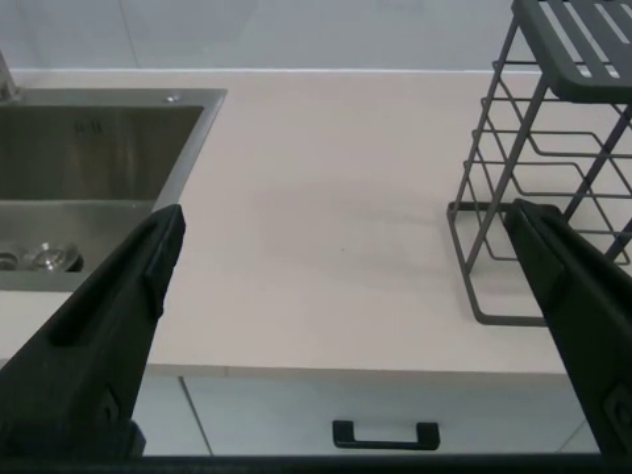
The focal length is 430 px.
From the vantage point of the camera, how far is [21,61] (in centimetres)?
74.4

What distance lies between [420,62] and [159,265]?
2.455ft

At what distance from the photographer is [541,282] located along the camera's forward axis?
11.1 cm

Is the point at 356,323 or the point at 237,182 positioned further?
the point at 237,182

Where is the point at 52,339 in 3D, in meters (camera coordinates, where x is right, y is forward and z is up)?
(-0.049, 0.079, -0.019)

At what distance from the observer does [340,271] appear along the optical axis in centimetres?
40.4

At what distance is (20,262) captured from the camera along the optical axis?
62.1cm

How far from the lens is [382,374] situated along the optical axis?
1.089 ft

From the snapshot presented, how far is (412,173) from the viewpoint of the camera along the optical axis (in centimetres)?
52.2

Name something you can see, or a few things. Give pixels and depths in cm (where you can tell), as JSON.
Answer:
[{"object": "rack", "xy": [586, 157]}, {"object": "drawer handle", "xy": [385, 435], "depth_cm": 42.4}]

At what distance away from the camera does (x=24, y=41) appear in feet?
2.38

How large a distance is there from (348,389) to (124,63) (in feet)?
2.23

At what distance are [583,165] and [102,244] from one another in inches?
27.05

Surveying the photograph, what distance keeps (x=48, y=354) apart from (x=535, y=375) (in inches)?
13.62

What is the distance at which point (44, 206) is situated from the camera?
28.37 inches

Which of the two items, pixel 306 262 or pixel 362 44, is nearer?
pixel 306 262

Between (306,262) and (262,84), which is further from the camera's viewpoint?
(262,84)

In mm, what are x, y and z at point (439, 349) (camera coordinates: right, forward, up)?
(98, 344, -91)
